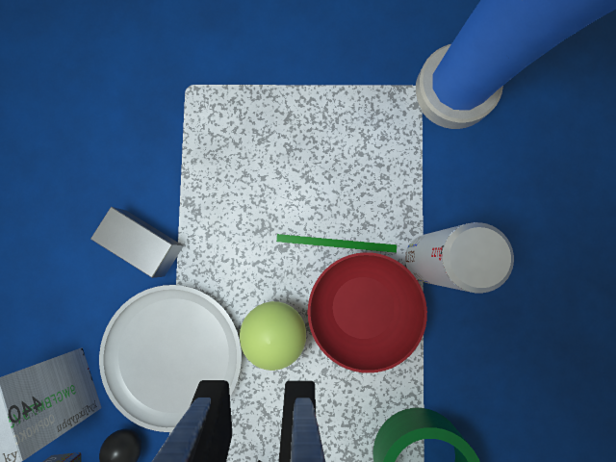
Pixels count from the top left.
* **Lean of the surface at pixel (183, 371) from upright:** 90°
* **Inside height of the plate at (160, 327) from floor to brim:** 0.4 inches
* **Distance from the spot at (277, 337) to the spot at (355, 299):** 4.1 inches
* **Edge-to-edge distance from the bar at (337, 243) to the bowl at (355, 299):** 0.6 inches
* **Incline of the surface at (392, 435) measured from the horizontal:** 90°
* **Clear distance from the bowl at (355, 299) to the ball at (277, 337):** 0.2 inches
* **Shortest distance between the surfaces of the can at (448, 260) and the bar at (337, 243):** 0.4 inches
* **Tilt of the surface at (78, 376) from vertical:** 0°
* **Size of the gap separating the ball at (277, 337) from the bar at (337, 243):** 2.6 inches
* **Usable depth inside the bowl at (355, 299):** 1.3 inches
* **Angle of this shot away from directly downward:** 5°
